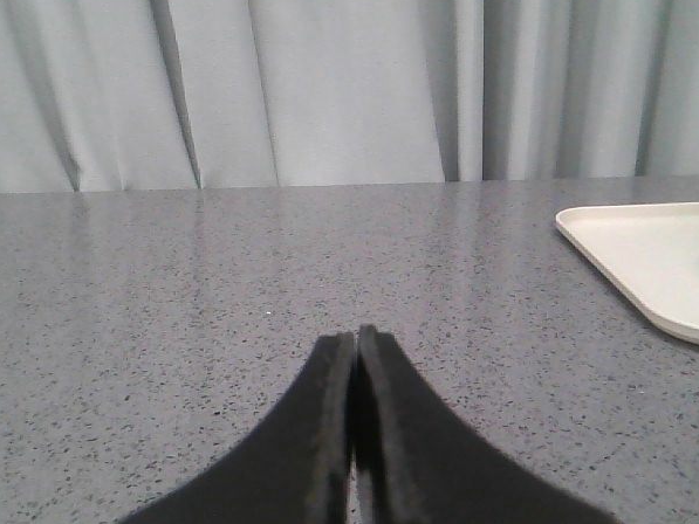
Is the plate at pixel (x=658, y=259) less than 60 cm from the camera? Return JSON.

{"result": true}

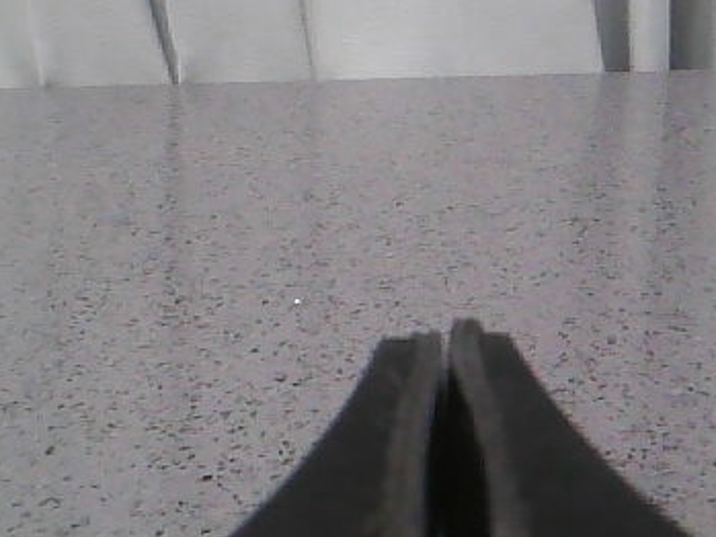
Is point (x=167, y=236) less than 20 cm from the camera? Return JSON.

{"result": false}

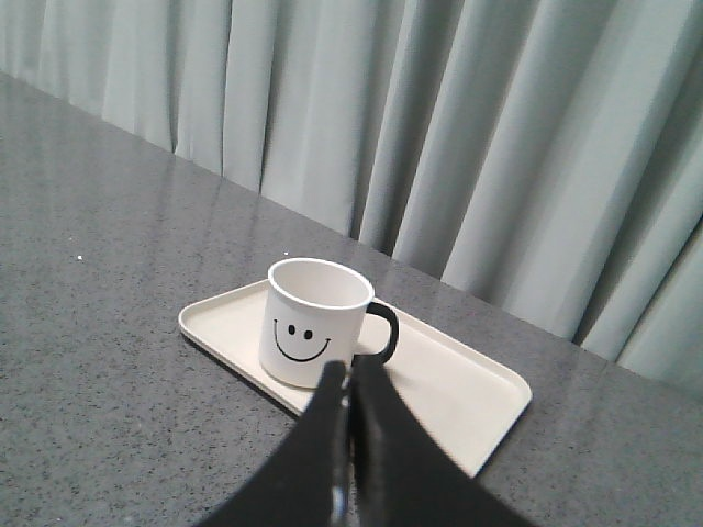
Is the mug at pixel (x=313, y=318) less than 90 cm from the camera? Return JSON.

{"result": true}

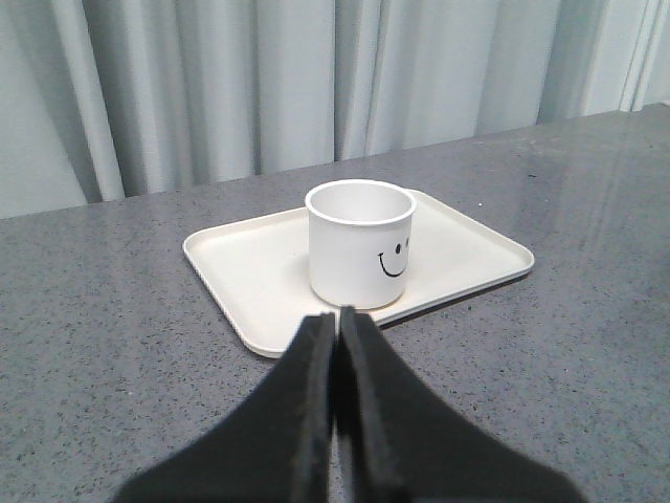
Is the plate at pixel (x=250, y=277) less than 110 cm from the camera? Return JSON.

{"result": true}

